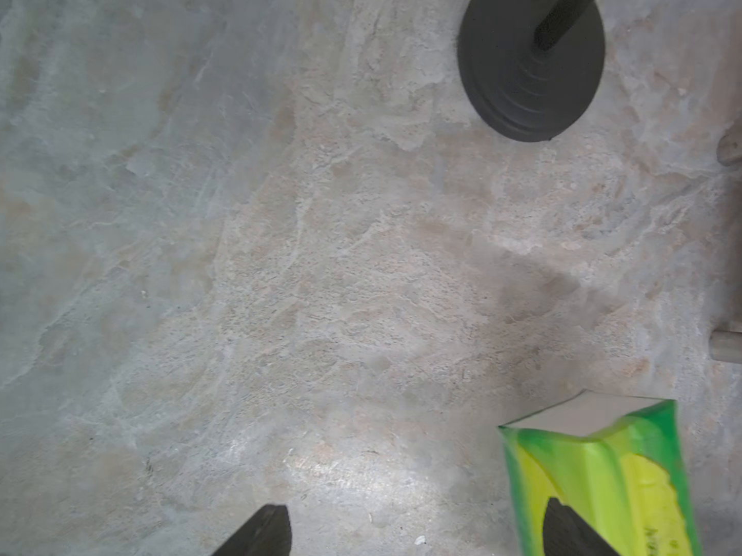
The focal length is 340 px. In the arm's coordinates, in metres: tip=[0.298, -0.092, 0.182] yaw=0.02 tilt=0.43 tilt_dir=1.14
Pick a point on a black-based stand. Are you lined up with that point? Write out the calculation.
Black-based stand: pixel (529, 47)
Spot straight below the gripper: (375, 374)
Gap right in the image ≈ 0.110 m
Gap up in the image ≈ 0.219 m
Image right, in the arm's axes = (cos(yaw), sin(yaw)) = (cos(0.02), sin(0.02)) = (1.000, 0.020)
Image up, in the arm's axes = (-sin(yaw), cos(yaw)) = (-0.020, 1.000)
Move = gap right · image right + gap up · image up = 0.110 · (1.000, 0.020) + 0.219 · (-0.020, 1.000) = (0.106, 0.221) m
Goal = tip + move = (0.298, -0.092) + (0.106, 0.221) = (0.404, 0.129) m
Distance to move = √(0.106² + 0.221²) = 0.245 m
Lined up (within 0.02 m)? 0.245 ≥ 0.02, so no
